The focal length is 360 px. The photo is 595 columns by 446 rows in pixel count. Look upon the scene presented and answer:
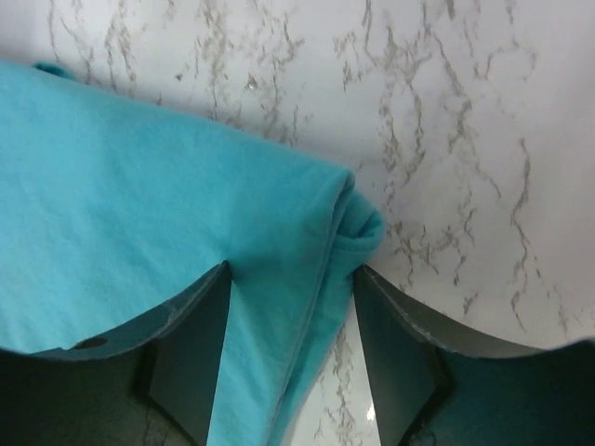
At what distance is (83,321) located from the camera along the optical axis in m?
0.177

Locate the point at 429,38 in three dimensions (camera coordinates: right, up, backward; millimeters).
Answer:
(48, 67, -131)

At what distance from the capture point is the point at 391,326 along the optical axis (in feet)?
0.309

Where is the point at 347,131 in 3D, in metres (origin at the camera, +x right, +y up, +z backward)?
(0.021, 0.037, -0.146)

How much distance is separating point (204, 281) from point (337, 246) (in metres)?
0.050

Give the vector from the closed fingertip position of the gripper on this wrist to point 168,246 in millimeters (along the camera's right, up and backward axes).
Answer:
(-53, 11, -8)

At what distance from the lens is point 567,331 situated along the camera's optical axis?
0.131 meters

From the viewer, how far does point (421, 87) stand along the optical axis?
0.134 meters

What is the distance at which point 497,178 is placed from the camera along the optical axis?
0.131 m

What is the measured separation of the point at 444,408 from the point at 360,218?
0.083m

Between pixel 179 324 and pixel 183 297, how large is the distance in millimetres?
21

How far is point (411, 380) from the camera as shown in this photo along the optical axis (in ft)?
0.260

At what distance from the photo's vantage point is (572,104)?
4.74 inches

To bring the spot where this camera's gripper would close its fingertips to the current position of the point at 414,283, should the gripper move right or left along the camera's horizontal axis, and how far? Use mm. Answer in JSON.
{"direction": "right", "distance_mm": 50}

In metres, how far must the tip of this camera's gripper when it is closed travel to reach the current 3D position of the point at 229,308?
0.030

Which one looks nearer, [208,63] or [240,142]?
[240,142]

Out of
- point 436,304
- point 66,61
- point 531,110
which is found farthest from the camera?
point 66,61

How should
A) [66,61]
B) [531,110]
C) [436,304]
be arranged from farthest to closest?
1. [66,61]
2. [436,304]
3. [531,110]

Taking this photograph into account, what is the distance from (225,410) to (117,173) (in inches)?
4.53

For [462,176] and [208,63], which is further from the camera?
[208,63]

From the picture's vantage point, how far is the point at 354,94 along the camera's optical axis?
142mm

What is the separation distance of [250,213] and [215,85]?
0.065 metres

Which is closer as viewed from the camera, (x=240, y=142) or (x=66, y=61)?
(x=240, y=142)

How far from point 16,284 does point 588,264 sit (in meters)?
0.259

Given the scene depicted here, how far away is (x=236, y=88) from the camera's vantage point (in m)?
0.158

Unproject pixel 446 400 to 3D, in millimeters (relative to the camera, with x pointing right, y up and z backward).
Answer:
(25, -30, -60)

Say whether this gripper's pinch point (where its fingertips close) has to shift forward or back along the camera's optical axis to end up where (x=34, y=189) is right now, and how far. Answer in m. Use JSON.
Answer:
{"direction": "forward", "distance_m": 0.028}
